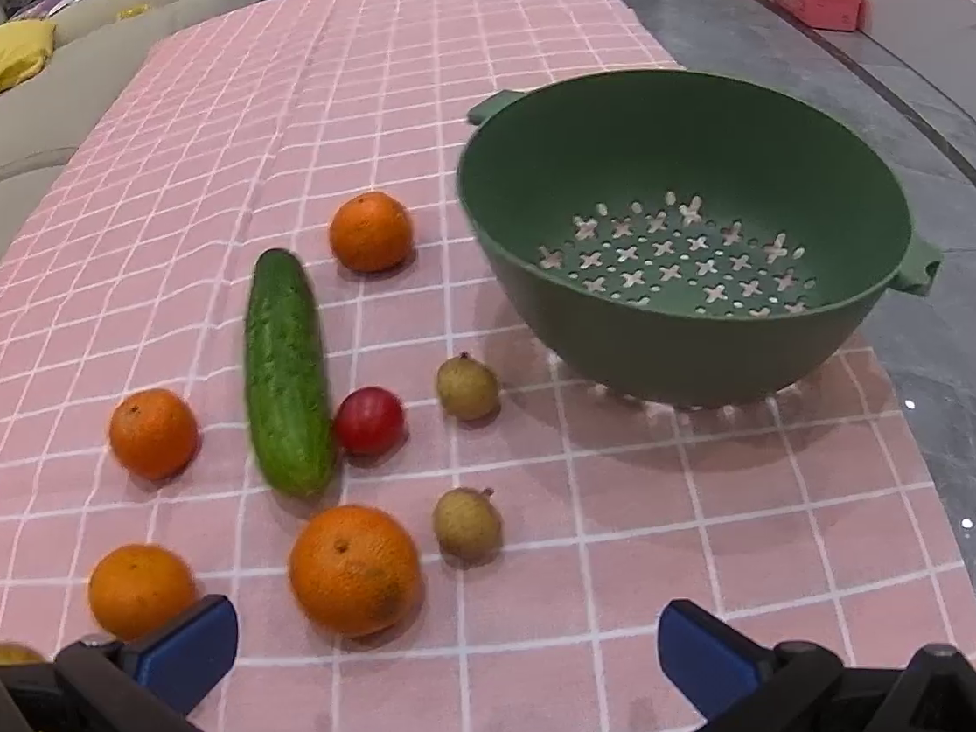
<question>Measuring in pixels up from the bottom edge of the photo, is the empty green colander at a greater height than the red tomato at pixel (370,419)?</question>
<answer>Yes</answer>
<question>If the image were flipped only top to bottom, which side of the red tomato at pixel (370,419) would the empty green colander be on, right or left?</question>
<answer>Right</answer>
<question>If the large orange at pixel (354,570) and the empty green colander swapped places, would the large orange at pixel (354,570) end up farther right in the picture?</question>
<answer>Yes</answer>
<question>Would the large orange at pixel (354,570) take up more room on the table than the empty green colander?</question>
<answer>No</answer>
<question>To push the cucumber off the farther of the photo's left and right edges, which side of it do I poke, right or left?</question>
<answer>Left</answer>
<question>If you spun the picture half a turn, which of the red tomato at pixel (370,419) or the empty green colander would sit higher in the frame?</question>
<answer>The red tomato</answer>
